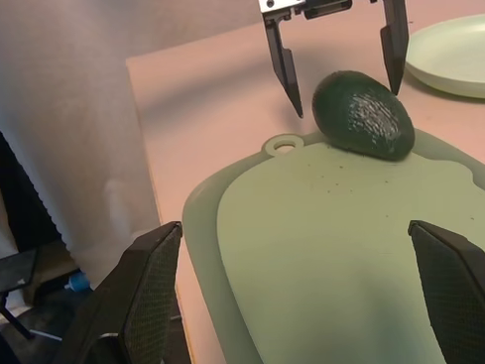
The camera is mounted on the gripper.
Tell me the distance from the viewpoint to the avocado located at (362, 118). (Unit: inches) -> 12.0 inches.
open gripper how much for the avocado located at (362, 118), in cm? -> That'd be about 6.0 centimeters.
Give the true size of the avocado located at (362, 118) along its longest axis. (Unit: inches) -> Estimated 3.4 inches.
